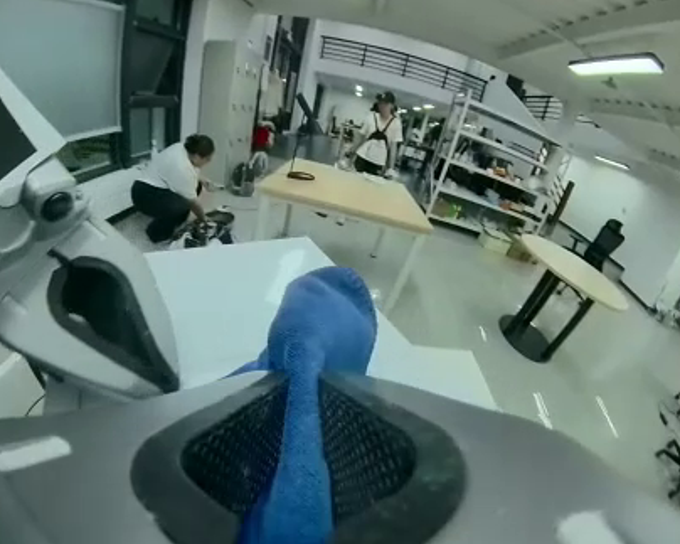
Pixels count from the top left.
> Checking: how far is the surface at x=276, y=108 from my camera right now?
12.8 feet
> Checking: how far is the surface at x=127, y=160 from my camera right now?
6.1 feet
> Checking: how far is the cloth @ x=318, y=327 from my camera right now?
0.4 feet
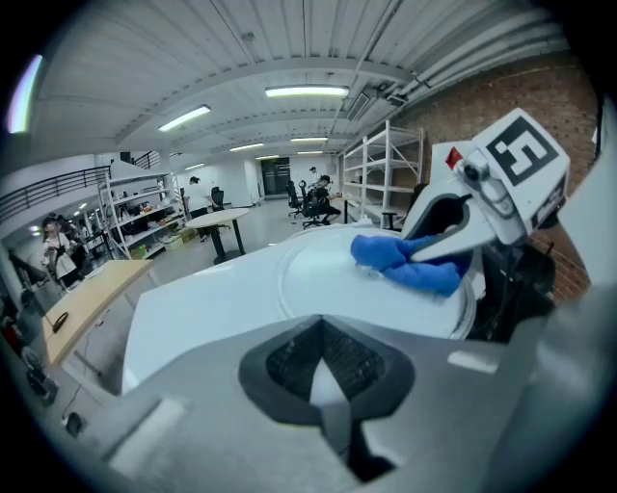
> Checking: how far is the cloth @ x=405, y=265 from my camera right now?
0.5 feet
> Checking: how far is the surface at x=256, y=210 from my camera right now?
17.9 feet
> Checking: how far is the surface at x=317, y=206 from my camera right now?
10.0 feet
